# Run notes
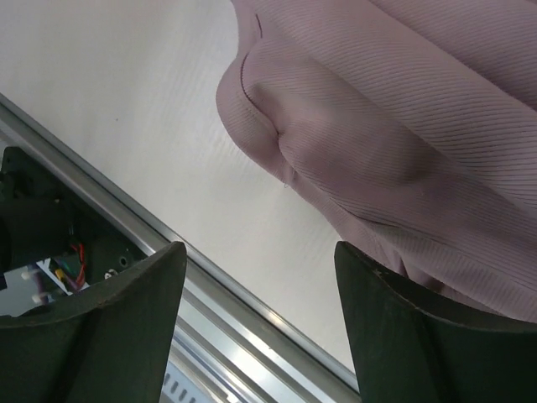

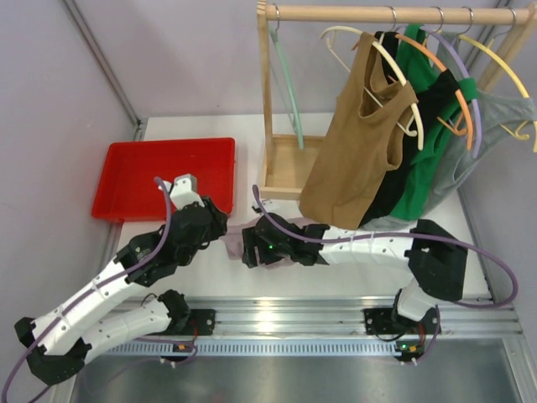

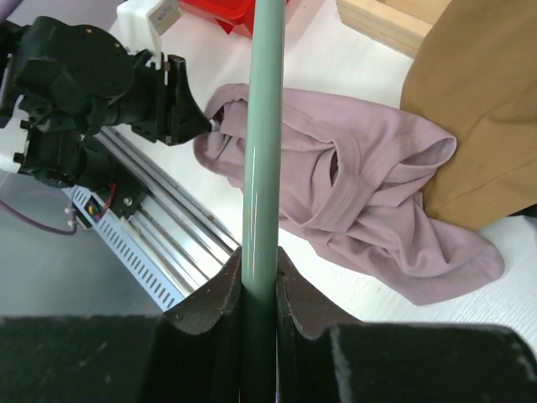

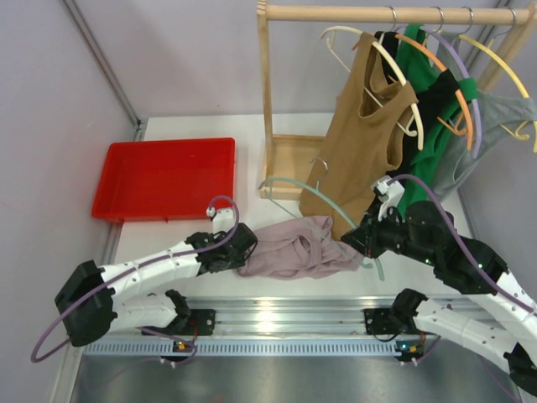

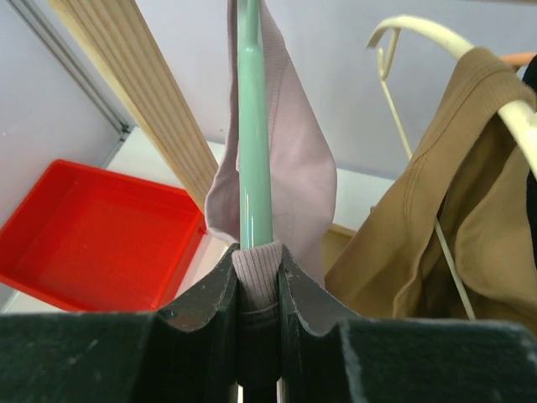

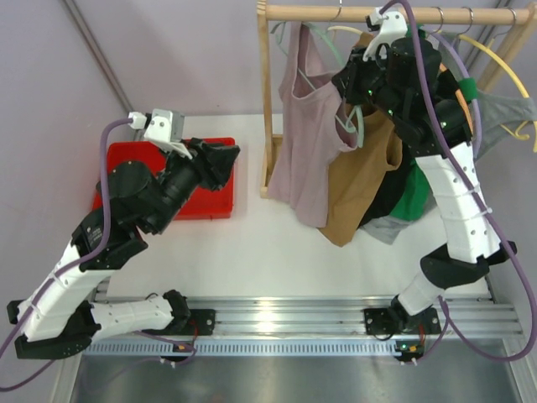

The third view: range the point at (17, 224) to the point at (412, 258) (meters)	0.730
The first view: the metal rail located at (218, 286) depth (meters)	0.275
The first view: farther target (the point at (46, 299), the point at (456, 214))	point at (46, 299)
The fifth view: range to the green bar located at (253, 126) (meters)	0.129
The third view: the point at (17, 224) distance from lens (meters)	0.656
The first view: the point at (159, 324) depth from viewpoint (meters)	0.110
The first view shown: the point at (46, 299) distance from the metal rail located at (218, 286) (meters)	0.234
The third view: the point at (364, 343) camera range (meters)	0.032
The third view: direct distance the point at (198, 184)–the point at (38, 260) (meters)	0.371
